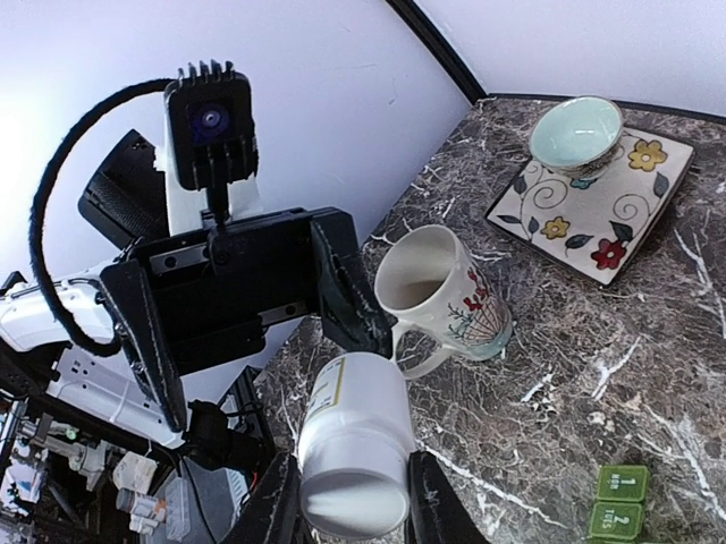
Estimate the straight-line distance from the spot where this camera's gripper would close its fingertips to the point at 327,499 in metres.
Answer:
0.014

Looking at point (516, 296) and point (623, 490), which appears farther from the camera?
point (516, 296)

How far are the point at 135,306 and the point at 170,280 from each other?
42 millimetres

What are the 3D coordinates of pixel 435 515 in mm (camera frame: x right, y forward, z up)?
(16, 65, -47)

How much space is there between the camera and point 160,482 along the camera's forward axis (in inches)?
29.41

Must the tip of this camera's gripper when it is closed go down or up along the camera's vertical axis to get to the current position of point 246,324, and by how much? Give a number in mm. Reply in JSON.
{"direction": "up", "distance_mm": 26}

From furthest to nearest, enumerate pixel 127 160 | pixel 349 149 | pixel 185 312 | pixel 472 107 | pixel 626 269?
pixel 472 107 → pixel 349 149 → pixel 626 269 → pixel 127 160 → pixel 185 312

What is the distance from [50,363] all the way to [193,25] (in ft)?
1.712

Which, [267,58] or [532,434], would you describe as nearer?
[532,434]

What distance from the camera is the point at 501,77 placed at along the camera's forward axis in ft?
2.036

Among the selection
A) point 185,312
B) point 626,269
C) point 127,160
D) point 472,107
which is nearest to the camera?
point 185,312

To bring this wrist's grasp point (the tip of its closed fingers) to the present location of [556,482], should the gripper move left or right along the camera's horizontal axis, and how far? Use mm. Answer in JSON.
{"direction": "right", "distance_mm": 176}

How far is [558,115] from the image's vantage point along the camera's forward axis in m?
0.405

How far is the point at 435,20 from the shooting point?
1.966 ft

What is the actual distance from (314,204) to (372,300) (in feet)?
1.805

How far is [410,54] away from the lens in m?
0.647

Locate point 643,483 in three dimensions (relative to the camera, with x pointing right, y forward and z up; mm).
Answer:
(215, 201, -155)

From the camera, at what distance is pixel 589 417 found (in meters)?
0.282

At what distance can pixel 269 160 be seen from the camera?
619 mm

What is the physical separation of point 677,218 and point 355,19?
585 millimetres

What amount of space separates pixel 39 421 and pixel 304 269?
0.946 metres

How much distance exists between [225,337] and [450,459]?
11.13 inches

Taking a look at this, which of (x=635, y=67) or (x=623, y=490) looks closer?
(x=623, y=490)

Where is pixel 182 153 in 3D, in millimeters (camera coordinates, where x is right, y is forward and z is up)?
(-69, 142, 48)

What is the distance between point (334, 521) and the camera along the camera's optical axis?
0.082 metres

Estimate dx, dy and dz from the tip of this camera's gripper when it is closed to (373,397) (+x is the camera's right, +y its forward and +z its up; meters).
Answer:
(0.006, 0.012, 0.017)

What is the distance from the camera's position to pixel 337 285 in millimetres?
170
